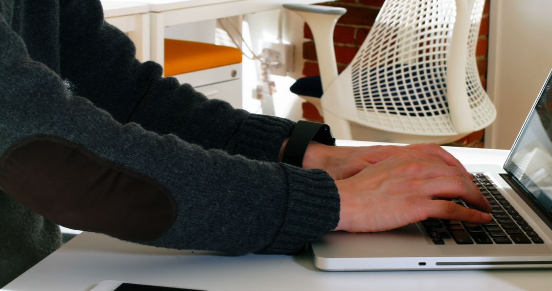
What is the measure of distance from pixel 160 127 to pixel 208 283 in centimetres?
27

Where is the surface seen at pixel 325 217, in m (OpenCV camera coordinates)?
(0.04, 0.06, 0.51)

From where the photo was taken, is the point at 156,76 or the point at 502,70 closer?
the point at 156,76

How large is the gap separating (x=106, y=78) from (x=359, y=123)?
1106 mm

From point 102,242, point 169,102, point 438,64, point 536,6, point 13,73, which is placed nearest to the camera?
point 13,73

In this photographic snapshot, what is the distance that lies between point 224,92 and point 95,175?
1625 millimetres

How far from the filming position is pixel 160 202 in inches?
18.0

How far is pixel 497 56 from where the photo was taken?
97.9 inches

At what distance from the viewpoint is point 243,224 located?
482mm

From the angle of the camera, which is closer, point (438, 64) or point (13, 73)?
point (13, 73)

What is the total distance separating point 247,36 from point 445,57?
164 cm

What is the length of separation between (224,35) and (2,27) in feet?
8.82

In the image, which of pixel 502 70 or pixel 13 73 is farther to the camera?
pixel 502 70

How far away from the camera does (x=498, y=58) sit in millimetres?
2488

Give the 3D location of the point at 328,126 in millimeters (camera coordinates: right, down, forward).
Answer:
(58, -20, 696)

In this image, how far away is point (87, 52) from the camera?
0.72 meters

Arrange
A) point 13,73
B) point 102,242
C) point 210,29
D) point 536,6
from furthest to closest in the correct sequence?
point 210,29
point 536,6
point 102,242
point 13,73

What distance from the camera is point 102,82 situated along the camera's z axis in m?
0.72

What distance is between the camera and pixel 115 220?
457mm

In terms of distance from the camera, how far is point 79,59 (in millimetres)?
725

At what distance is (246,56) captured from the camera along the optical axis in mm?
3055

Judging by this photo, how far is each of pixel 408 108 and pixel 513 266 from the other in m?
1.28

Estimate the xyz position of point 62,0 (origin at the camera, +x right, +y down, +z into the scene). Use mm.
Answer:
(-242, -164, 721)
